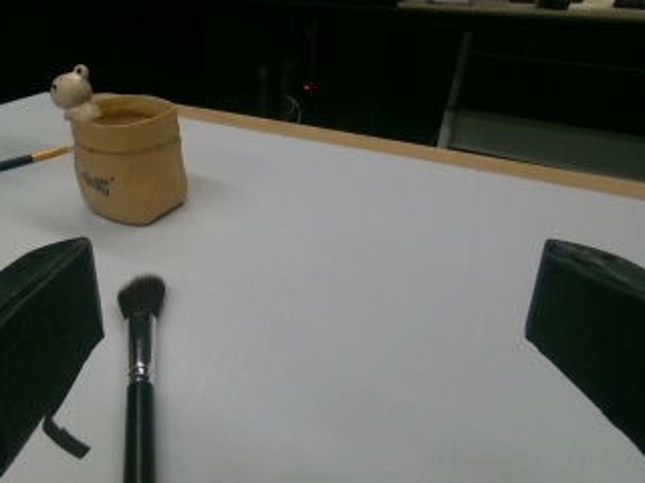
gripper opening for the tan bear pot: 7.7 centimeters
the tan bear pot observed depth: 29.3 centimeters
